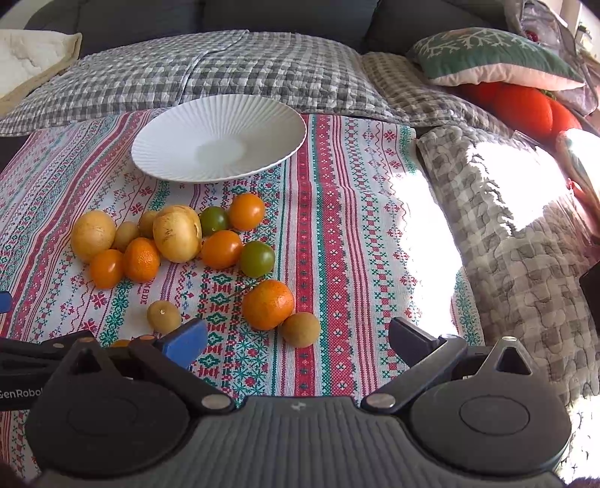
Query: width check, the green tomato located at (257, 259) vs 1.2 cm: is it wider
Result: Yes
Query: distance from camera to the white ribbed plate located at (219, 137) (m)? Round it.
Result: Approx. 0.34 m
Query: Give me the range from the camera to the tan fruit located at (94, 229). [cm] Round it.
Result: Approx. 20 cm
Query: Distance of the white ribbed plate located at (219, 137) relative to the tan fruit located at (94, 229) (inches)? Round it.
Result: Approx. 8 in
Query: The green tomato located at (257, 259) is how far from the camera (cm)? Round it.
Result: Approx. 22 cm
